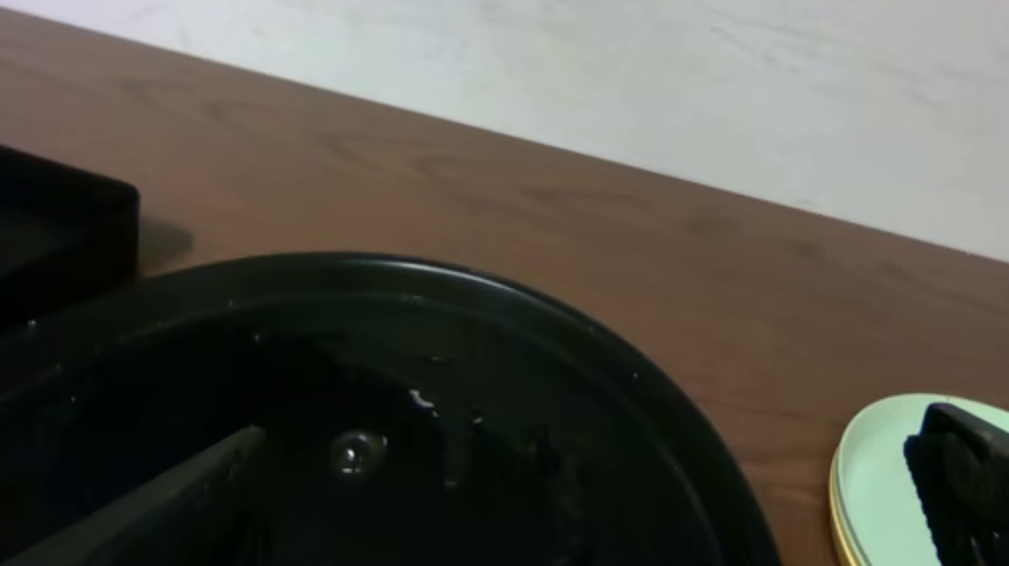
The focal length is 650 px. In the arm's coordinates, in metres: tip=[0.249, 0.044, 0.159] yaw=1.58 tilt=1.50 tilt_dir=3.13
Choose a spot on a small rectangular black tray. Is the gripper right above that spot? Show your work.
Small rectangular black tray: at (42, 217)
Where the gripper would land: below the image
Gap right in the image ≈ -0.301 m
Gap up in the image ≈ 0.273 m
Image right, in the arm's axes = (cos(yaw), sin(yaw)) = (cos(1.58), sin(1.58)) = (-0.009, 1.000)
Image up, in the arm's axes = (-sin(yaw), cos(yaw)) = (-1.000, -0.009)
Move = gap right × image right + gap up × image up = -0.301 × (-0.009, 1.000) + 0.273 × (-1.000, -0.009) = (-0.270, -0.303) m
Target = tip + move = (0.249, 0.044) + (-0.270, -0.303) = (-0.021, -0.259) m
Length of the move = √((-0.270)² + (-0.303)²) = 0.406 m
Lined up (within 0.02 m)? 0.406 ≥ 0.02, so no
